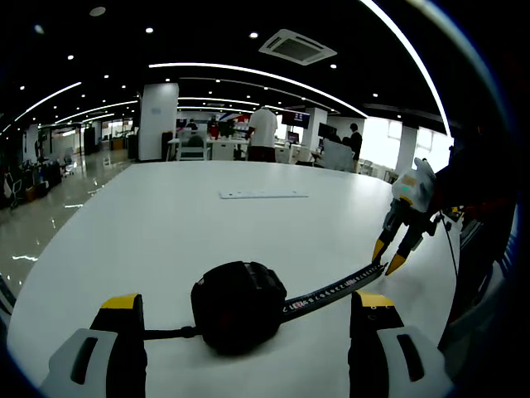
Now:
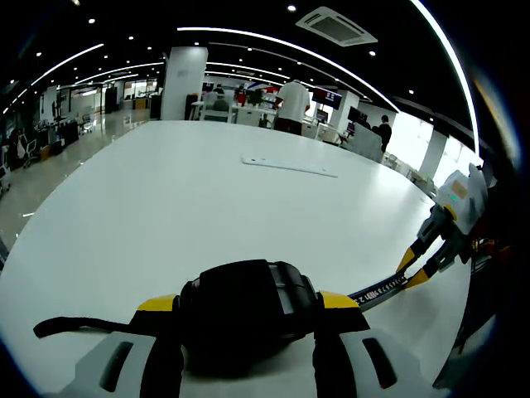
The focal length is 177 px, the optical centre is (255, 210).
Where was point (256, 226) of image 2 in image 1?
[242, 249]
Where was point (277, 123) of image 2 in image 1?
[251, 152]
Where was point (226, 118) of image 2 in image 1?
[202, 153]
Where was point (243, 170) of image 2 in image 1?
[225, 204]
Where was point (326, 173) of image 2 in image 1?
[300, 194]
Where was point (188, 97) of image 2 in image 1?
[163, 135]
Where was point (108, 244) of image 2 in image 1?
[123, 276]
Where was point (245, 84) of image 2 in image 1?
[216, 115]
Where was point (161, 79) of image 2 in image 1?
[136, 118]
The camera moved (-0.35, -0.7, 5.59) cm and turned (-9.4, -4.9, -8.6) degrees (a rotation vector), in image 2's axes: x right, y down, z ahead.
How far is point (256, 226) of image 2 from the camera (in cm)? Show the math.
Same point in image 1: (242, 249)
Lens distortion: small
Corrected for the turn = (242, 249) rotated by (9.4, 4.9, 8.6) degrees = (254, 218)
Shift in y = 218 − 226 = -8 px, too small to triangulate
Estimated depth ≈ 23.9 cm
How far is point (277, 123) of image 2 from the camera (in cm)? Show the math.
Same point in image 1: (251, 152)
Lens distortion: too large to triangulate
Estimated depth ≈ 262.3 cm
